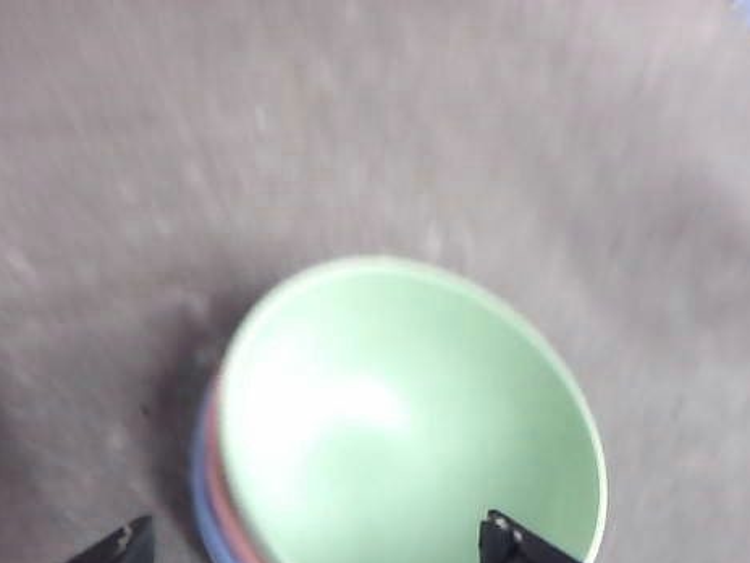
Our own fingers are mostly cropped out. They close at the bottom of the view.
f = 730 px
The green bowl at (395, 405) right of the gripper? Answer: Yes.
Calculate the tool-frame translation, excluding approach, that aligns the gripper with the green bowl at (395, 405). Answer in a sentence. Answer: In the tool frame, pointing the fingers straight at the green bowl at (395, 405) calls for a shift of 35 millimeters right and 55 millimeters down.
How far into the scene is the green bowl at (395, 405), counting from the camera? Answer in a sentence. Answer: The camera is 341 millimeters from the green bowl at (395, 405).
